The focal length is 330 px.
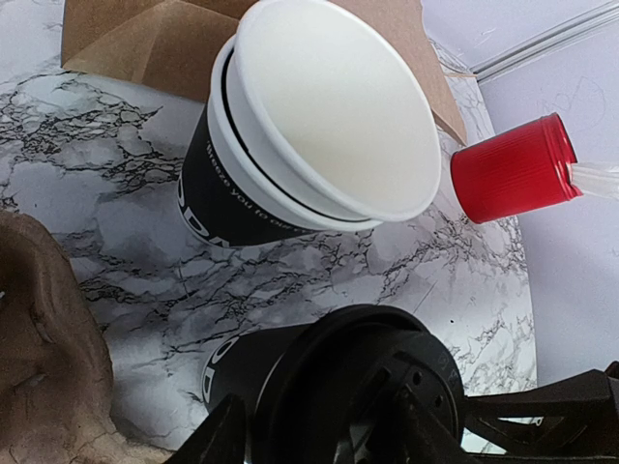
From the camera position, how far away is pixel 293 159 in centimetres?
7.8

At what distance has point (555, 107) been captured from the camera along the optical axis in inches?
20.01

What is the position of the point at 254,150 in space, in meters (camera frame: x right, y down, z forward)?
(-0.017, -0.024, 0.087)

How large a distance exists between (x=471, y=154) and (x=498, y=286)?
0.632ft

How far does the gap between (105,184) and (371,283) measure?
207mm

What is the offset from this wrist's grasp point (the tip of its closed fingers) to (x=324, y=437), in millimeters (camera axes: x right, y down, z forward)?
(1, 0, -17)

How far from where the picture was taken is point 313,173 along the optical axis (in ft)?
0.26

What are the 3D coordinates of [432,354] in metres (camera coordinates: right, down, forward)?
(0.041, 0.040, 0.103)

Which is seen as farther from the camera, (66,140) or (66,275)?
(66,140)

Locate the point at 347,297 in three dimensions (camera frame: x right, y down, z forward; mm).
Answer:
(24, 45, 245)

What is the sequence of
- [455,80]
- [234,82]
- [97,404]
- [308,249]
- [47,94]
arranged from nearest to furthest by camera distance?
[234,82], [97,404], [47,94], [308,249], [455,80]

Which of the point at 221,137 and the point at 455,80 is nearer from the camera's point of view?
the point at 221,137

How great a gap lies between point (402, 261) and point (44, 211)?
0.912 feet

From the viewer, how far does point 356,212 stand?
0.297ft

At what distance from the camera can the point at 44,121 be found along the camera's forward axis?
13.7cm

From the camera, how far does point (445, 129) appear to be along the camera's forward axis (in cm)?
24.3

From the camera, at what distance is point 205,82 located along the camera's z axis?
190 mm

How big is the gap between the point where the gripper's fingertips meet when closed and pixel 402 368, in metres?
0.03

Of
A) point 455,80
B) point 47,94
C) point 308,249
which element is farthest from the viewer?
point 455,80

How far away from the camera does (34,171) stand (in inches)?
5.17

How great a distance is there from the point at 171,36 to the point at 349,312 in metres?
0.18

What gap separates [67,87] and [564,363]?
31.08 inches

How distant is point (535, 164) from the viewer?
0.30m

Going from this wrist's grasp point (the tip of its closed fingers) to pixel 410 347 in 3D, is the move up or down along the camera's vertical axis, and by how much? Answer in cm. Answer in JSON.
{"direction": "up", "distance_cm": 1.8}

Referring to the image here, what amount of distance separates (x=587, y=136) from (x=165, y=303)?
71.8cm

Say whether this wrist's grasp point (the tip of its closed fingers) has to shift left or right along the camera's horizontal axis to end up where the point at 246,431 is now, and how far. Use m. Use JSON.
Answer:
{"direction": "left", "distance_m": 0.022}

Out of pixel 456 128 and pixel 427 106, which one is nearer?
pixel 427 106
